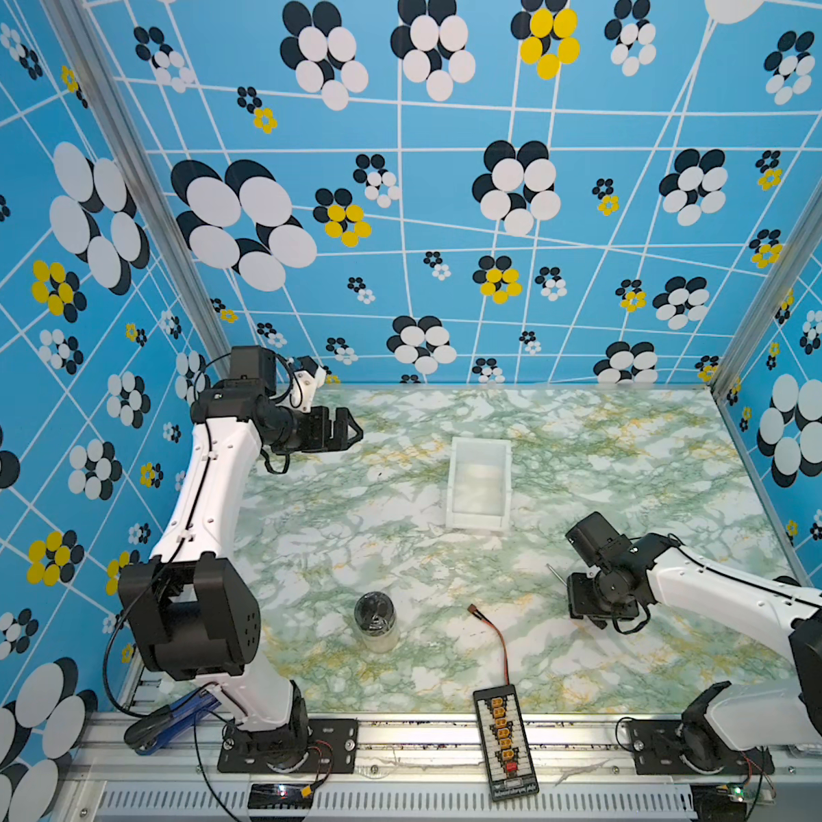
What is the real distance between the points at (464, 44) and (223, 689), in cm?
91.1
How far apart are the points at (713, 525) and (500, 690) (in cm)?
52.8
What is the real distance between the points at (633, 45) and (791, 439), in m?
0.765
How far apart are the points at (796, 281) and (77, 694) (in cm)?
143.8
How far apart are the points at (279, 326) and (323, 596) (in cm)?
60.2
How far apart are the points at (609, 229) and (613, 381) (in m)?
0.412
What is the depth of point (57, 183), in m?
0.709
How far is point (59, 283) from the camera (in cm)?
71.4
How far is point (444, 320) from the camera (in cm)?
112.6
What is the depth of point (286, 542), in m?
0.978
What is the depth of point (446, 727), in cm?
77.8
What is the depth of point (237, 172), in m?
0.880
